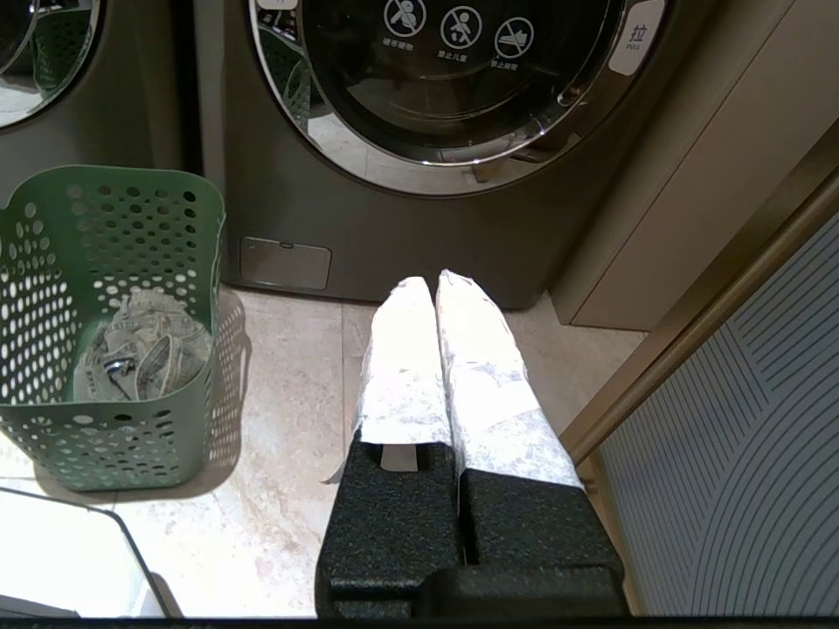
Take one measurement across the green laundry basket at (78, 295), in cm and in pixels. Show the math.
True size ≈ 44.4 cm
Edge pixels: (68, 487), (85, 166)
Size in pixels = sqrt((85 - 68)^2 + (487 - 166)^2) = 321 px
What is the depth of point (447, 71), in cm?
76.0
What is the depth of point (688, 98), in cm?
82.9
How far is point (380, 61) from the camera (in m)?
0.747
